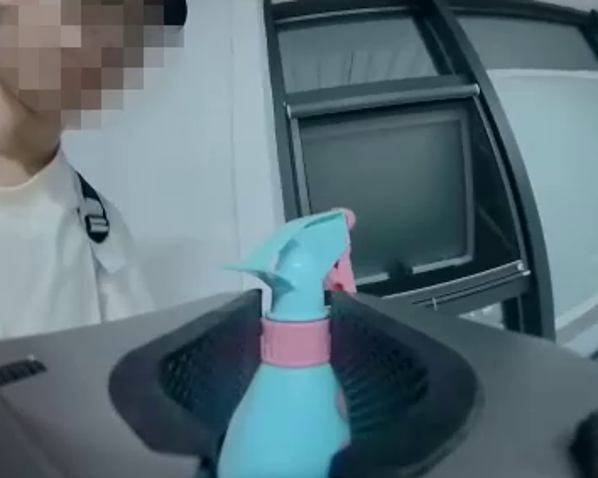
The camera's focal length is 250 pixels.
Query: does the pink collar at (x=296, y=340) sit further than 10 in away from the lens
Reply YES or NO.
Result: NO.
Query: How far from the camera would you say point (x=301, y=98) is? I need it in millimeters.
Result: Around 923 mm.
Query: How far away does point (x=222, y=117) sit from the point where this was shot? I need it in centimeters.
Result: Around 66.8 cm.
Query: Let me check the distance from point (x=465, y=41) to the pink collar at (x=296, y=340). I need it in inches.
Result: Around 57.1 in.
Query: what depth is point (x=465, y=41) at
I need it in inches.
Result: Around 33.4 in.
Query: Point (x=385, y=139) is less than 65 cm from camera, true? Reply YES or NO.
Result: NO.
